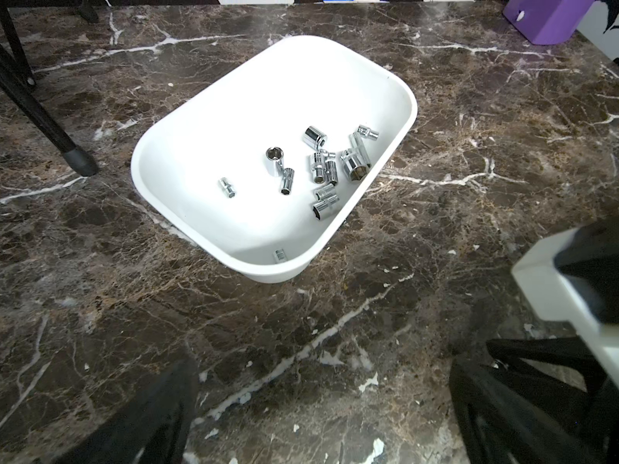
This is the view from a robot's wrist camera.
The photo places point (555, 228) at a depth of 27.4 centimeters.
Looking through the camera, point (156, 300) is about 22.3 centimeters away.
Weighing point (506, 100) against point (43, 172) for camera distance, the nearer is point (43, 172).
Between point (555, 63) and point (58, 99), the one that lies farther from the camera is point (555, 63).
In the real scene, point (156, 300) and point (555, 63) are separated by 67.0 centimeters, point to point.
